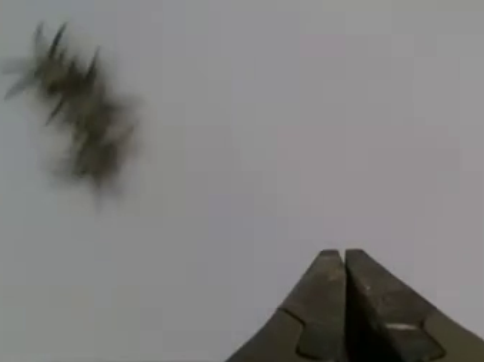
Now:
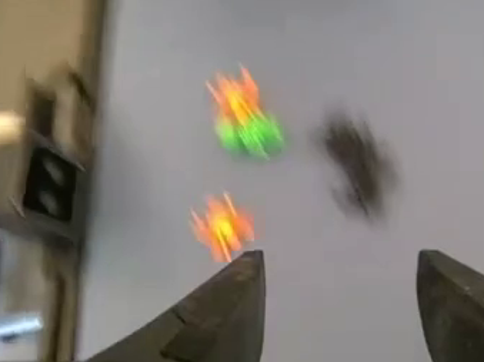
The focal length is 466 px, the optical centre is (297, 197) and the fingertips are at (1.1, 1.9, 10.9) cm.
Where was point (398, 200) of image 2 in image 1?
[138, 160]
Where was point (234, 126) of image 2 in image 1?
out of view
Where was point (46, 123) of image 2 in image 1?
out of view
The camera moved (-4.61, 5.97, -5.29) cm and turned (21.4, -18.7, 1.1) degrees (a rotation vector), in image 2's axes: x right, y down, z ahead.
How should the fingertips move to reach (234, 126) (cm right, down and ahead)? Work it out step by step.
Same point in image 1: out of view, so can't triangulate
Depth by eye: about 25.4 cm
Right of the camera = (x - centre x) * depth / focal length = (234 - 297) * 25.4 / 466 = -3.4 cm
Down from the camera = (y - centre y) * depth / focal length = (126 - 197) * 25.4 / 466 = -3.9 cm
From the fingertips = (right, down, depth) - fingertips = (-3.4, -3.9, 25.4) - (1.1, 1.9, 10.9) = (-4.5, -5.8, 14.5) cm
Would the fingertips close on that exact spot? no
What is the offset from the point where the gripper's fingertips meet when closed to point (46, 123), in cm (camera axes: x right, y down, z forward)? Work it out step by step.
Same point in image 1: out of view, so can't triangulate
Depth by eye: about 25.5 cm
Right of the camera: about -13.9 cm
Down from the camera: about -4.1 cm
From the fingertips = (right, down, depth) - fingertips = (-13.9, -4.1, 25.5) - (1.1, 1.9, 10.9) = (-15.0, -6.0, 14.6) cm
Would the fingertips close on that exact spot? no
